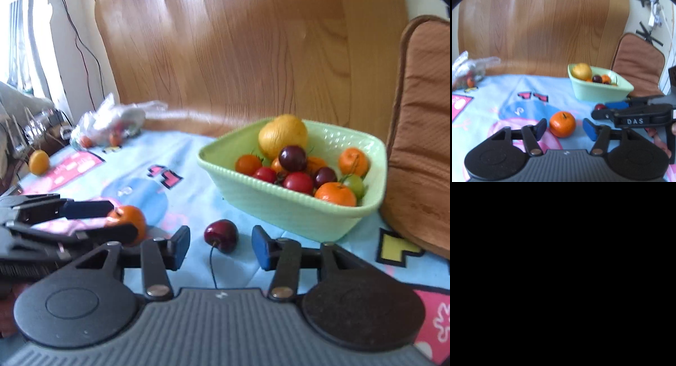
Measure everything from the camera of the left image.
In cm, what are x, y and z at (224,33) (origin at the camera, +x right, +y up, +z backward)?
(0.6, 24.5, -28.3)

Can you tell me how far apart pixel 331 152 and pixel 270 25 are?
0.202 meters

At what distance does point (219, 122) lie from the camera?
1.326ft

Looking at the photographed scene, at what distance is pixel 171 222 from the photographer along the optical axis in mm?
205

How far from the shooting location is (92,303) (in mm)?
44

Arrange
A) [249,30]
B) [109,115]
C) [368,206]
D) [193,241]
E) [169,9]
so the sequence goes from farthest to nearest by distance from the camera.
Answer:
[109,115] > [169,9] > [249,30] > [193,241] > [368,206]

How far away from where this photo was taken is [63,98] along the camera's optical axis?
611 mm

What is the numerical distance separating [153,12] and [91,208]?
431mm

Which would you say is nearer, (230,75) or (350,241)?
(350,241)

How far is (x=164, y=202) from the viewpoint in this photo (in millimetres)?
235

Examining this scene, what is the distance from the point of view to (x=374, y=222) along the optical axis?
15.7cm

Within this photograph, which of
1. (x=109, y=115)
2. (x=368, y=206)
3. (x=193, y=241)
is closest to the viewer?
(x=368, y=206)

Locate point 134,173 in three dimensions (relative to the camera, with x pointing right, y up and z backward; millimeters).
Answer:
(-134, 12, -306)

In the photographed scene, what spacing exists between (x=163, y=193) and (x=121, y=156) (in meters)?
0.187

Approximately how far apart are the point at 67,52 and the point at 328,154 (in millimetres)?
873

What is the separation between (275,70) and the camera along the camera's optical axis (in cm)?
28.6

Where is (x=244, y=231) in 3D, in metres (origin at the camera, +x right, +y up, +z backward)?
(0.021, -0.044, -0.181)

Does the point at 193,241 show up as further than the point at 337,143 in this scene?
No

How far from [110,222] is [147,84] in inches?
18.23

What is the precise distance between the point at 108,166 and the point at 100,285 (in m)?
0.347

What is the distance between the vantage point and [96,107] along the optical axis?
69.0 cm

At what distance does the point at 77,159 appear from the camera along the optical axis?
0.419 metres
